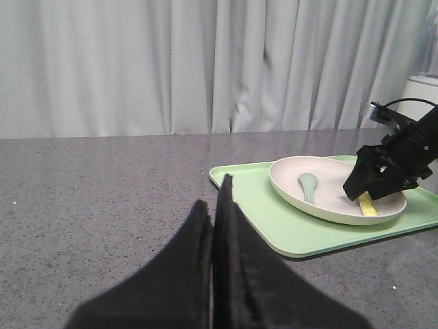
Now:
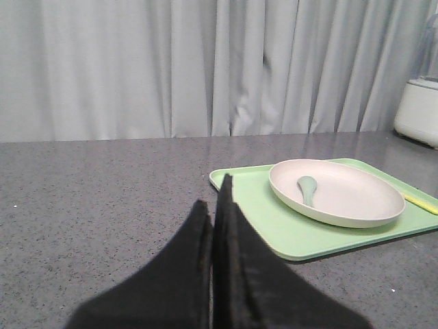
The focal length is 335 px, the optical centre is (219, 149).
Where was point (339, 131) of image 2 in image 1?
[340, 128]
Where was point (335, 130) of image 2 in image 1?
[336, 127]
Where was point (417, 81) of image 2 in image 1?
[418, 77]
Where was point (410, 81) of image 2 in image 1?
[411, 78]
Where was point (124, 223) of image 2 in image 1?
[124, 219]
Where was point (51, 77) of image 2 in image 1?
[50, 73]
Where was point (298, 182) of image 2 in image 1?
[298, 179]
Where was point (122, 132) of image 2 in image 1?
[121, 129]
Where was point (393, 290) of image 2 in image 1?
[394, 287]
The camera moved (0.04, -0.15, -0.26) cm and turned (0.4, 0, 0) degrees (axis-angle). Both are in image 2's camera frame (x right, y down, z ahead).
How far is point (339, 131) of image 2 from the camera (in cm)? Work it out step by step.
Match in image 1: (340, 128)
Lens distortion: small
Without the rotation = (340, 128) rotated by (-0.4, 0, 0) degrees = (340, 130)
Shift in x = 340 - 339 = 1 px, too small to triangulate
Depth ≈ 105.8 cm
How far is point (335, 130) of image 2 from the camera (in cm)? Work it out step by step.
Match in image 1: (336, 127)
Lens distortion: small
Without the rotation = (336, 127) rotated by (-0.4, 0, 0) degrees = (336, 129)
Shift in x = 336 - 335 = 1 px, too small to triangulate
Depth ≈ 105.9 cm
